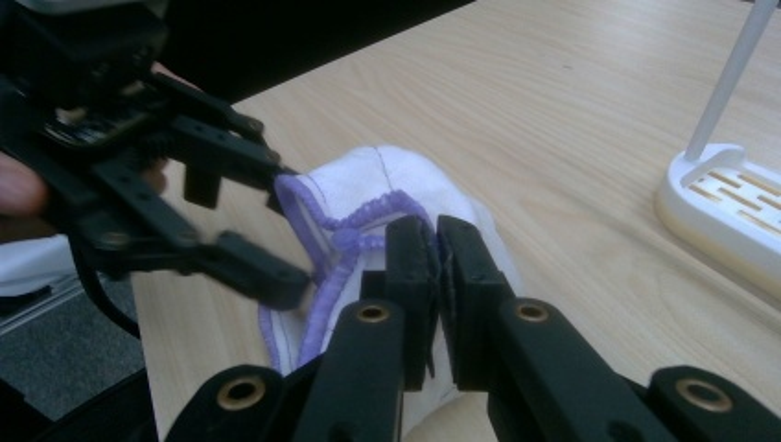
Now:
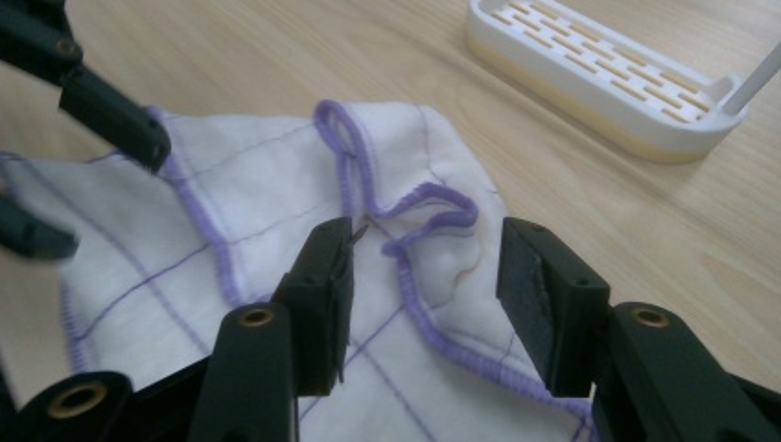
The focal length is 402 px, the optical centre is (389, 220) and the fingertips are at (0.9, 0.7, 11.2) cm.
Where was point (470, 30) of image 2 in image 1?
[666, 205]
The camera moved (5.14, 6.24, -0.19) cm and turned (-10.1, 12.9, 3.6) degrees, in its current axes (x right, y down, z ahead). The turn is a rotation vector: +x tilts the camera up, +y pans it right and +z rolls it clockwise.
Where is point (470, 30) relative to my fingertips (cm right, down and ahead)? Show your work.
In image 1: (666, 205)
Lens distortion: small
With the camera's turn undone = (666, 205) rotated by (10.1, -12.9, -3.6) degrees = (550, 125)
Parallax in y = 125 − 30 = 95 px
Pixels from centre = 125 − 220 = -95 px
Depth = (focal length × move down − pixels from centre × move ahead) / parallax = (402 × 6.24 − (-95) × (-0.19)) / 95 = (2508.48 − 18.05) / 95 = 2490.43 / 95 = 26.2 cm
Right of the camera = (x − centre x) × depth / focal length = (470 − 389) × 26.2 / 402 = 5.3 cm
Down from the camera = (y − centre y) × depth / focal length = (30 − 220) × 26.2 / 402 = -12.4 cm
Offset = (right, down, depth) − fingertips = (5.3, -12.4, 26.2) − (0.9, 0.7, 11.2) = (4.4, -13.1, 15.0) cm
Is that point where the fingertips would close? no
